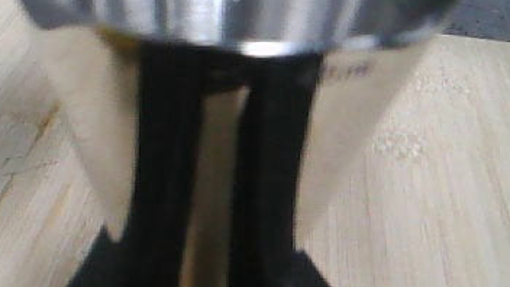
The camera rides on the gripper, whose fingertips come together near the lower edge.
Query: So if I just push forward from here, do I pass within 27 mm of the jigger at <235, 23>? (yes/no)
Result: No.
